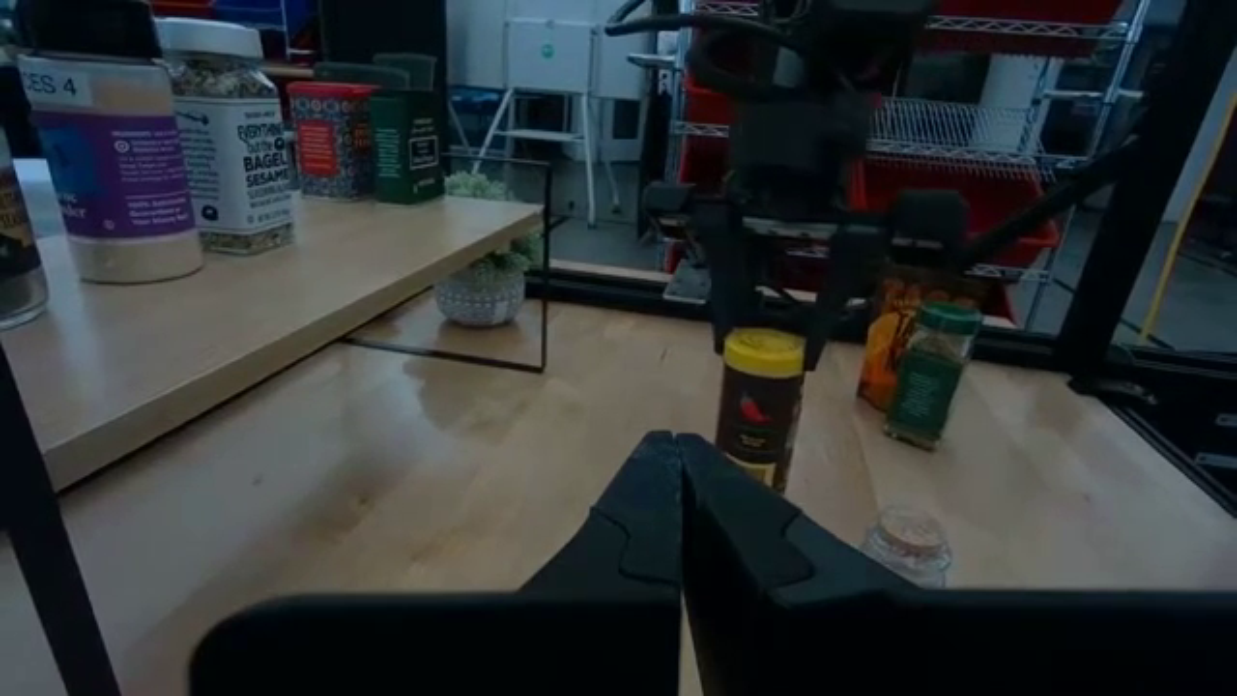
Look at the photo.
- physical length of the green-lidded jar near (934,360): 110 mm.
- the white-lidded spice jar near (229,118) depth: 290 mm.
